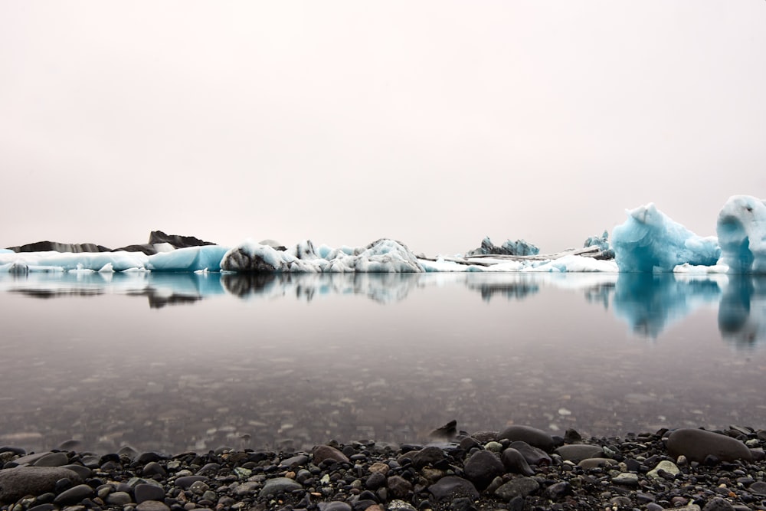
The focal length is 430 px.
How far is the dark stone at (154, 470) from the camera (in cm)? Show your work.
Edges: (142, 471), (166, 471)
Actual size ≈ 12.6 cm
Apparent size = 166 - 142 = 24 px
Distance = focal length * actual size / apparent size = 430 * 12.6 / 24 = 225.8 cm
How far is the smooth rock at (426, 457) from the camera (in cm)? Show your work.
Edges: (411, 461), (443, 452)
Actual size ≈ 18.4 cm
Apparent size = sqrt((443 - 411)^2 + (461 - 452)^2) = 33 px
Distance = focal length * actual size / apparent size = 430 * 18.4 / 33 = 239.8 cm
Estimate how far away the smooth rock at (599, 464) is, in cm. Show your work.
Edges: (578, 466), (615, 460)
Actual size ≈ 20.7 cm
Apparent size = sqrt((615 - 578)^2 + (466 - 460)^2) = 37 px
Distance = focal length * actual size / apparent size = 430 * 20.7 / 37 = 240.6 cm
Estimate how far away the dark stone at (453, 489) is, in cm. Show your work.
Edges: (428, 490), (476, 489)
Actual size ≈ 23.6 cm
Apparent size = sqrt((476 - 428)^2 + (490 - 489)^2) = 48 px
Distance = focal length * actual size / apparent size = 430 * 23.6 / 48 = 211.4 cm
